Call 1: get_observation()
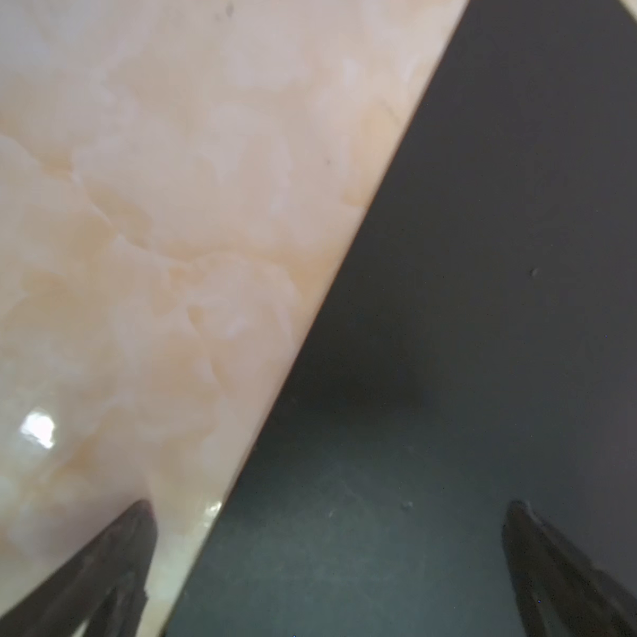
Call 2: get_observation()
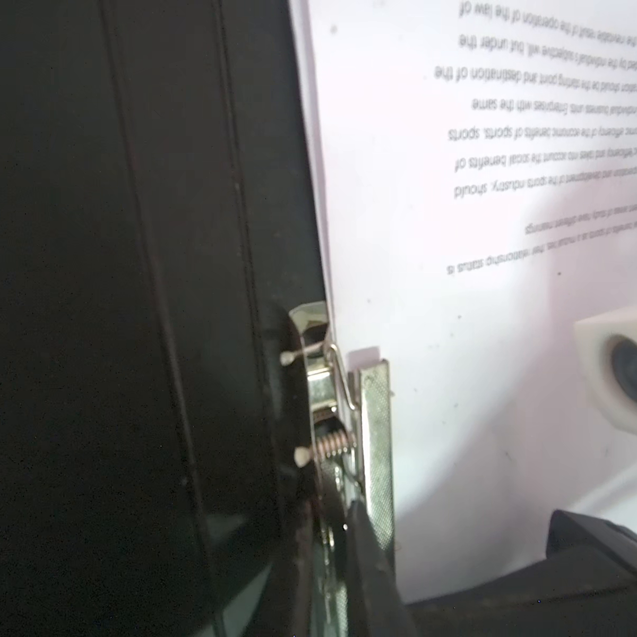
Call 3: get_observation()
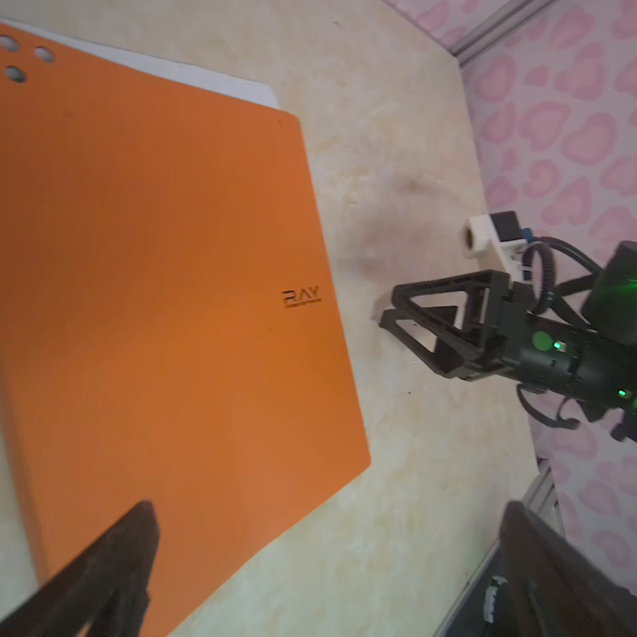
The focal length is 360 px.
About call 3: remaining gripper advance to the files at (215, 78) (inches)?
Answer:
10.6 in
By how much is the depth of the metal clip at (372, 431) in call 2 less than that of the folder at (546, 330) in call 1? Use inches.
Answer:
1.9 in
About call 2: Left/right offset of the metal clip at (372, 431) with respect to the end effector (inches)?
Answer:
0.5 in to the right
